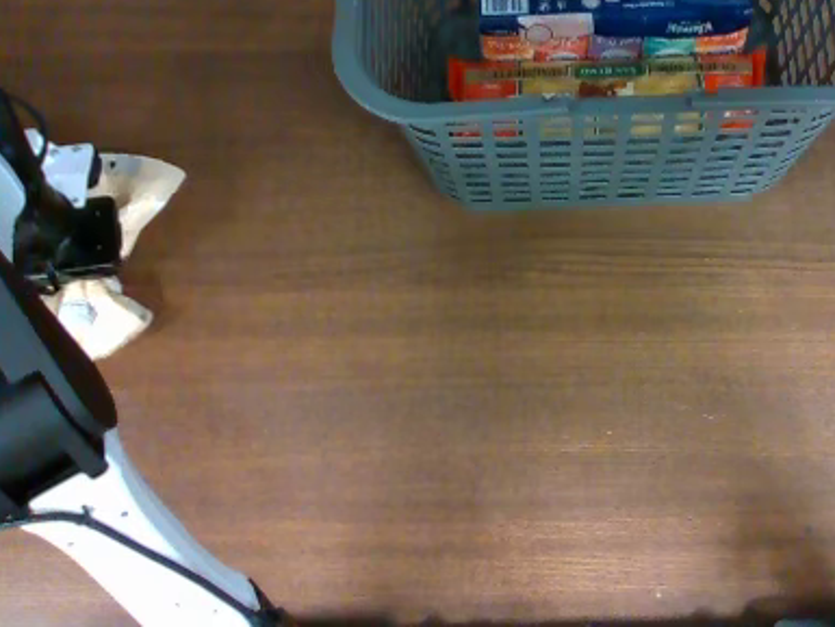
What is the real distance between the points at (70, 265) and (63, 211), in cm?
6.6
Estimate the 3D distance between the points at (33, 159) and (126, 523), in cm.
30.5
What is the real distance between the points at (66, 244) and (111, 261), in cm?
4.3
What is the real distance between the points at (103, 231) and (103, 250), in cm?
1.8
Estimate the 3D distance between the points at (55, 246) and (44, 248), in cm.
0.9
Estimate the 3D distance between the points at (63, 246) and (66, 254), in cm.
1.4
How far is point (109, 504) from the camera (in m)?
0.573
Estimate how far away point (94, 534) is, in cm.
57.8
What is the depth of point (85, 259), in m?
0.856
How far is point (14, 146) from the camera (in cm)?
70.6
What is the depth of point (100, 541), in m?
0.582
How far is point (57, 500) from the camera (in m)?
0.558
